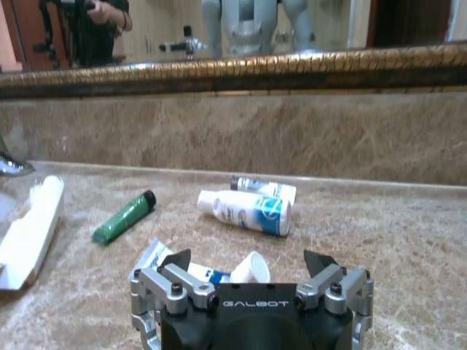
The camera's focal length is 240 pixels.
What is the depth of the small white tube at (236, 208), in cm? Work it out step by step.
Real size ~ 14.0 cm
Edges: (197, 201), (290, 219)
Apparent size = sqrt((290 - 197)**2 + (219 - 201)**2) = 95 px
Depth = focal length * real size / apparent size = 240 * 14.0 / 95 = 35.4 cm
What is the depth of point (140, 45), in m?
2.288
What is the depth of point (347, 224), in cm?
33.5
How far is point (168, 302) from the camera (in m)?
0.118
